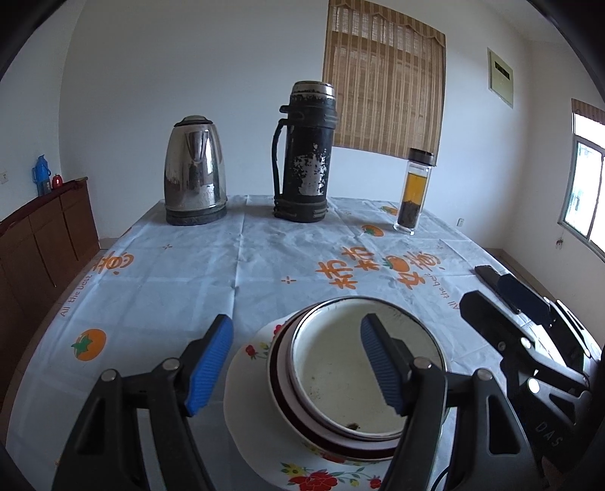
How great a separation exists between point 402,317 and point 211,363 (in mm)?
133

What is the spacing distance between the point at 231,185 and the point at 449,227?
1548 millimetres

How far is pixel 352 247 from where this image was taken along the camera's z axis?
446 millimetres

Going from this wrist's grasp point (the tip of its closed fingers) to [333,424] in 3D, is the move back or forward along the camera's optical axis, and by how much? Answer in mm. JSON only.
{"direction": "back", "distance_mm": 43}

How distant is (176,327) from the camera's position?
0.236 metres

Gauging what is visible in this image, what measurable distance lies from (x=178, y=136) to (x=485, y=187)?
115.42 inches

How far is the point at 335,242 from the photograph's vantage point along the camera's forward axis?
0.456 meters

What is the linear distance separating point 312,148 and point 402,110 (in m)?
1.723

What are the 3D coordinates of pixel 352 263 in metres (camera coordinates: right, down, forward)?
(0.098, 0.008, 0.392)

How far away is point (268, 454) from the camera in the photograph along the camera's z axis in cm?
10.6

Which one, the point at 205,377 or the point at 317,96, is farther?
the point at 317,96

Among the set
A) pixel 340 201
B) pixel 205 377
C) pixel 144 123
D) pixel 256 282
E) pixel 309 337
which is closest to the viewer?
pixel 205 377

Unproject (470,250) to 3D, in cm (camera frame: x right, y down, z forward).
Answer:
(48.4, -2.3, 50.4)

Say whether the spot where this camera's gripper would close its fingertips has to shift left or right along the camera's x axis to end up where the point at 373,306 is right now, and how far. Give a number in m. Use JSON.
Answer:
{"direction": "right", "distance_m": 0.058}

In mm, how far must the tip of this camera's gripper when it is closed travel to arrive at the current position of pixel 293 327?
12

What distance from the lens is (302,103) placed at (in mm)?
405

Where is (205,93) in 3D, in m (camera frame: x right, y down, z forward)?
(-0.669, -1.227, 1.299)

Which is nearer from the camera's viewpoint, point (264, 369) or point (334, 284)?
point (264, 369)

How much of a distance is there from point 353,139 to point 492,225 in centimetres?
222.4

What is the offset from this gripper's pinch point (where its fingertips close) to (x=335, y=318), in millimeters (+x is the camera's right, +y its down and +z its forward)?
(29, 8, 28)

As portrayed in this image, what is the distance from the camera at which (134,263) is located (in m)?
0.333

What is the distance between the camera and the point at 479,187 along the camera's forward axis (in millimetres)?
1913

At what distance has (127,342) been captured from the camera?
0.202 m

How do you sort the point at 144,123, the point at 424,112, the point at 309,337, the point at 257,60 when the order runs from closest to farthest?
the point at 309,337 → the point at 257,60 → the point at 144,123 → the point at 424,112

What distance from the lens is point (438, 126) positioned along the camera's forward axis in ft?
5.185

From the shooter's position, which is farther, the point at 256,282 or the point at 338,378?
the point at 256,282

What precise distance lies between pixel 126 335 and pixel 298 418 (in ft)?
0.769
